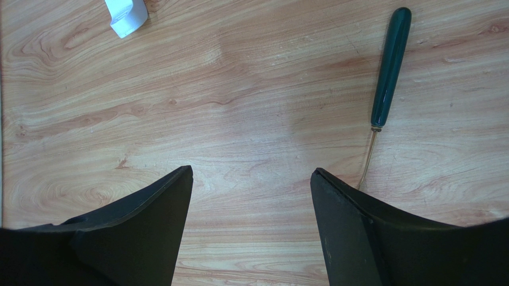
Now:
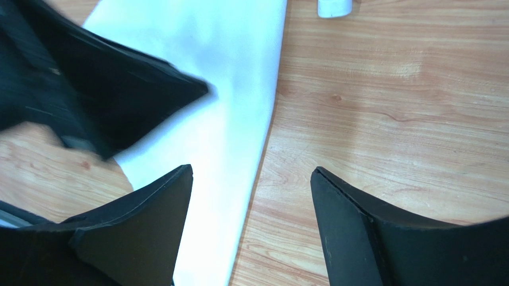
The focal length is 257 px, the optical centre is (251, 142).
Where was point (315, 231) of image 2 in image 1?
[206, 230]
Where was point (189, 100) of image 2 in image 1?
moved
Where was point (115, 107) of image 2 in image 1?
out of view
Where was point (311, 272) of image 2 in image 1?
[219, 270]
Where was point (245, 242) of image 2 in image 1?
hidden
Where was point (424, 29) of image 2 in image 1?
[209, 15]
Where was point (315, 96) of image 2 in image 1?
[157, 106]
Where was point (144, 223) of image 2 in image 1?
on the gripper
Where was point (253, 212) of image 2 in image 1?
hidden
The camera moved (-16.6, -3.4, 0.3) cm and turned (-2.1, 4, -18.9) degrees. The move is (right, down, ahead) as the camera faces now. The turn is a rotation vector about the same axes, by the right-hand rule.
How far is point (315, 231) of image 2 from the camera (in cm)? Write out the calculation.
Same point in image 1: (206, 230)
Lens distortion: small
Corrected for the turn = (206, 230) rotated by (2.1, -4, 18.9) degrees = (163, 199)
Shift in x = 163 - 315 = -152 px
Pixels from centre = 163 - 251 = -88 px
Depth = (focal length * move right - pixels from centre * move ahead) / shift = (257 * (-16.6) - (-88) * 0.3) / (-152) = (-4266.2 - (-26.4)) / (-152) = -4239.8 / (-152) = 27.9 cm
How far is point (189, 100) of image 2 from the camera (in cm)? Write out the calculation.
Same point in image 1: it moved, so can't triangulate
Estimated depth ~ 17.4 cm
